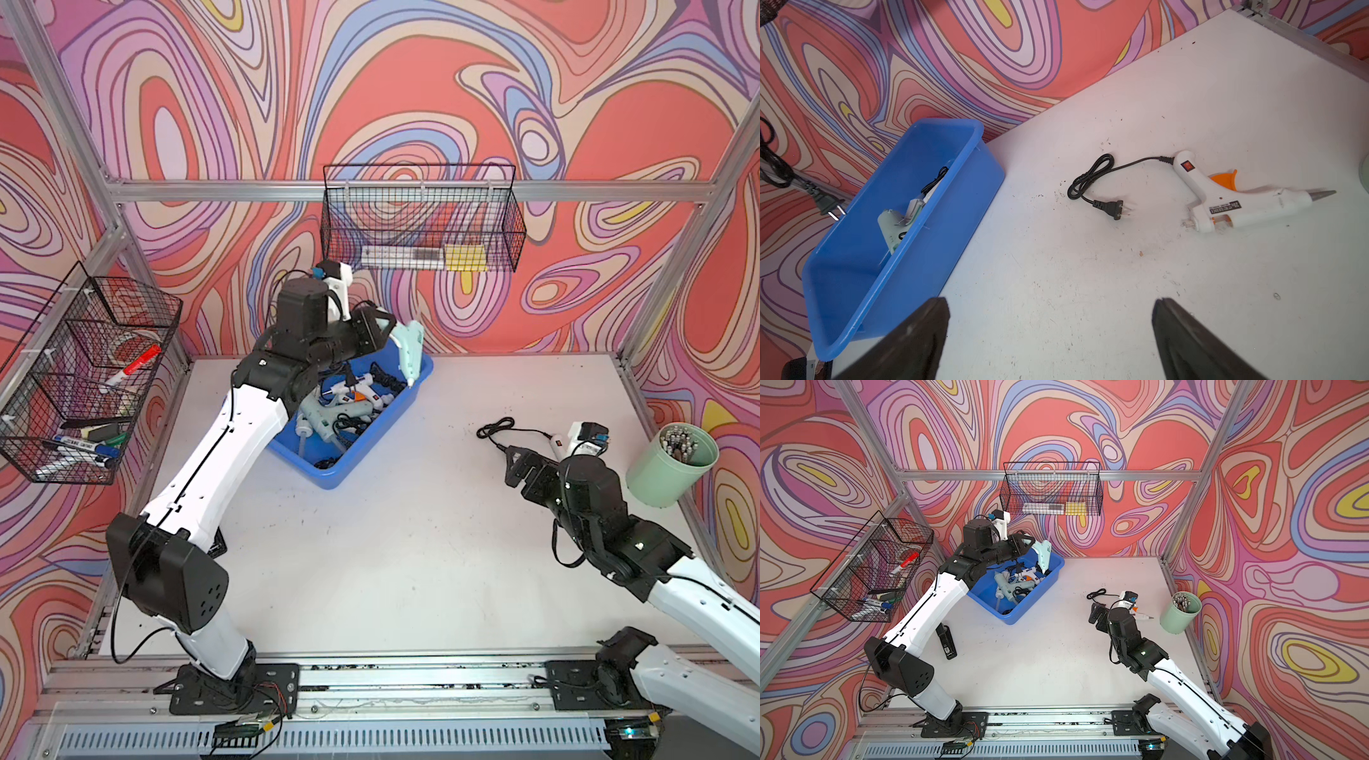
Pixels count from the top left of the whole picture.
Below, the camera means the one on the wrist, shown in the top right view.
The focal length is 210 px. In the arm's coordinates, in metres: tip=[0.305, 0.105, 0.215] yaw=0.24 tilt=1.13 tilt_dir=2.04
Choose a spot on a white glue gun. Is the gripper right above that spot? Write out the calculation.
White glue gun: pixel (1247, 204)
Spot straight below the gripper: (1132, 337)
Gap right in the picture: about 0.155 m
Gap up in the picture: about 0.116 m
Picture right, in the arm's axes = (cos(yaw), sin(yaw)) = (cos(0.24), sin(0.24)) = (0.971, 0.238)
Picture up, in the arm's axes = (-sin(yaw), cos(yaw)) = (-0.238, 0.971)
Move = gap right * picture right + gap up * picture up = 0.155 * (0.971, 0.238) + 0.116 * (-0.238, 0.971) = (0.123, 0.150) m
Goal = tip + move = (0.305, 0.105) + (0.123, 0.150) = (0.428, 0.255) m
Distance to move = sqrt(0.123^2 + 0.150^2) = 0.194 m
Lined up (within 0.02 m)? 0.194 >= 0.02, so no
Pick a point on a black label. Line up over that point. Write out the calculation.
Black label: pixel (1225, 207)
Spot straight below the gripper: (1132, 337)
Gap right in the picture: about 0.134 m
Gap up in the picture: about 0.118 m
Picture right, in the arm's axes = (cos(yaw), sin(yaw)) = (cos(0.24), sin(0.24)) = (0.971, 0.238)
Picture up, in the arm's axes = (-sin(yaw), cos(yaw)) = (-0.238, 0.971)
Move = gap right * picture right + gap up * picture up = 0.134 * (0.971, 0.238) + 0.118 * (-0.238, 0.971) = (0.102, 0.146) m
Goal = tip + move = (0.305, 0.105) + (0.102, 0.146) = (0.407, 0.251) m
Distance to move = sqrt(0.102^2 + 0.146^2) = 0.178 m
Lined up already (within 0.02 m)? 0.178 >= 0.02, so no
